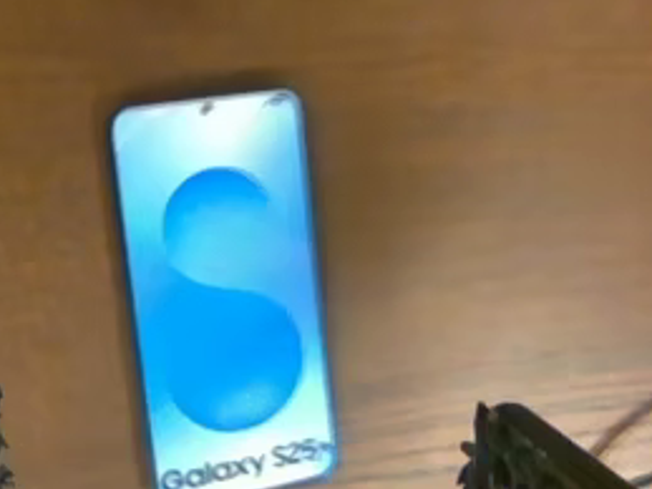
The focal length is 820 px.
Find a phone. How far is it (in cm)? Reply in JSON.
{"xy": [210, 152], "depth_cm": 30.9}
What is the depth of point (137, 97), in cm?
31.0
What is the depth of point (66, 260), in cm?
30.5
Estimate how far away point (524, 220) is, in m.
0.360
